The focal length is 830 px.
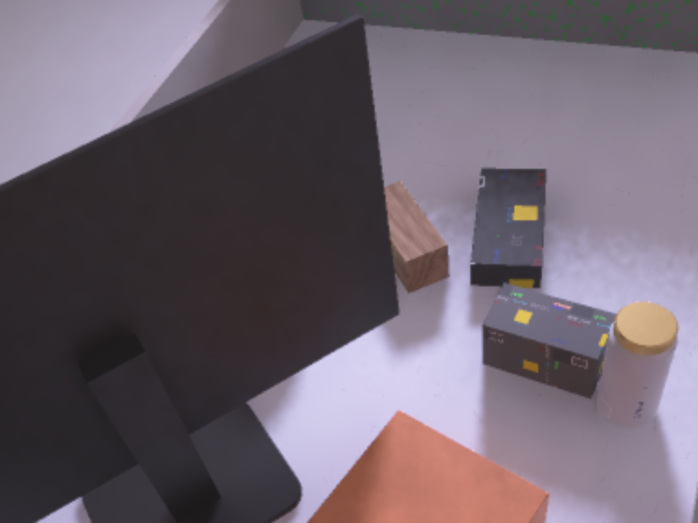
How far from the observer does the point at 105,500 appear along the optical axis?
903 millimetres

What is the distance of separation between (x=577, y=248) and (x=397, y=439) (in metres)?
0.392

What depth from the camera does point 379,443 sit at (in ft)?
2.805

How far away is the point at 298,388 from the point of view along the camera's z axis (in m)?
0.989

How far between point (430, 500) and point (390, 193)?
1.481ft

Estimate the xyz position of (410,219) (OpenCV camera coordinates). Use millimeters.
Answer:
(79, -54, 1077)

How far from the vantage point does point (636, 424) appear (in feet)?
2.920

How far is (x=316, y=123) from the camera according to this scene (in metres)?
0.687

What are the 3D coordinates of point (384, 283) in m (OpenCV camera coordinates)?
(0.037, 0.023, 0.864)

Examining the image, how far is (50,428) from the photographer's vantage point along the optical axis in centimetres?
72.2

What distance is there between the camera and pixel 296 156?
2.283ft

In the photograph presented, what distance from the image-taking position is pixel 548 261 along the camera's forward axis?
1078 mm
